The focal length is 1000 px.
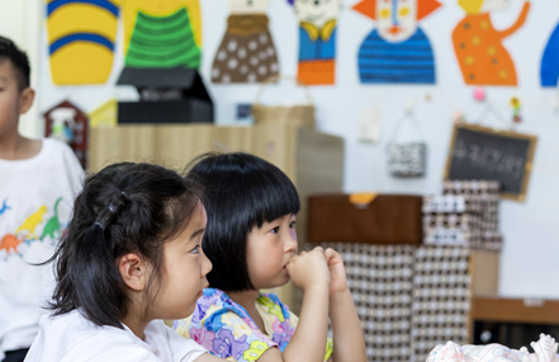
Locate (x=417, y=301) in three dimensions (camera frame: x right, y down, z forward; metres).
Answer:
(0.50, 0.44, 3.60)

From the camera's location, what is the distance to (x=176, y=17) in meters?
4.36

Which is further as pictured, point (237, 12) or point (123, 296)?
point (237, 12)

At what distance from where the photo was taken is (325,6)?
13.6ft

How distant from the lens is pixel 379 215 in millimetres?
3645

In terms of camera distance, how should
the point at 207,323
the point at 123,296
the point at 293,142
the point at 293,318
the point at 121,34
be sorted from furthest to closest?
the point at 121,34
the point at 293,142
the point at 293,318
the point at 207,323
the point at 123,296

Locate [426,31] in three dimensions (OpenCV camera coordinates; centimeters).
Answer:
(59, -59, 399)

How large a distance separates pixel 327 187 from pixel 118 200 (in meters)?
2.44

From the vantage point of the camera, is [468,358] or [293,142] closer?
[468,358]

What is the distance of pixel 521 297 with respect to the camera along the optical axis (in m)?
3.45

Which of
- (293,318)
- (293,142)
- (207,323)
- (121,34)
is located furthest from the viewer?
(121,34)

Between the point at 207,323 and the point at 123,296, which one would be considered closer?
the point at 123,296

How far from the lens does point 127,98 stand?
4449 mm

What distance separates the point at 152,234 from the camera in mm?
1551

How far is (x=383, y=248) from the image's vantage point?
3.65 meters

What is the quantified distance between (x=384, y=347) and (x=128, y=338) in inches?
91.6

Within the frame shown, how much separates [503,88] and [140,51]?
5.15 feet

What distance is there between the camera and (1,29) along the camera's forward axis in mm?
4610

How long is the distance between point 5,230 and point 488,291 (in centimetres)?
175

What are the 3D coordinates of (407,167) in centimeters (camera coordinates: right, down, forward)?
(50, -6, 393)

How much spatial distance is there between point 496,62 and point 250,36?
3.41ft

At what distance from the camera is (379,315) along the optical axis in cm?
363

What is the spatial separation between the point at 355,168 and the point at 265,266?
215 cm
